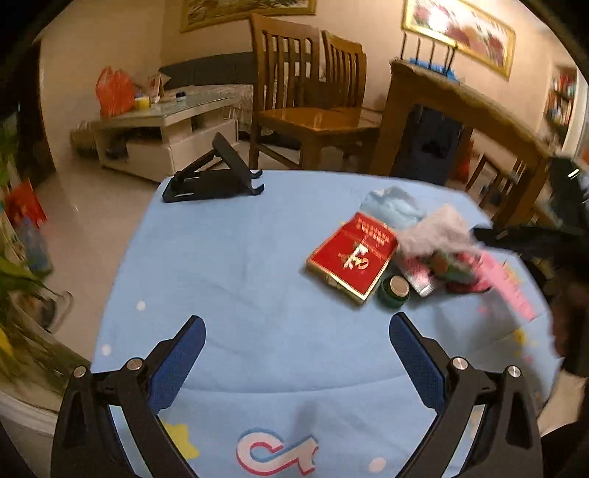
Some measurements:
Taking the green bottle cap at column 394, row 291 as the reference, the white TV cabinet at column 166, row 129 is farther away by 68.3 centimetres.
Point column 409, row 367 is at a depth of 8.1 centimetres.
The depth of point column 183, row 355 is 8.1 centimetres.
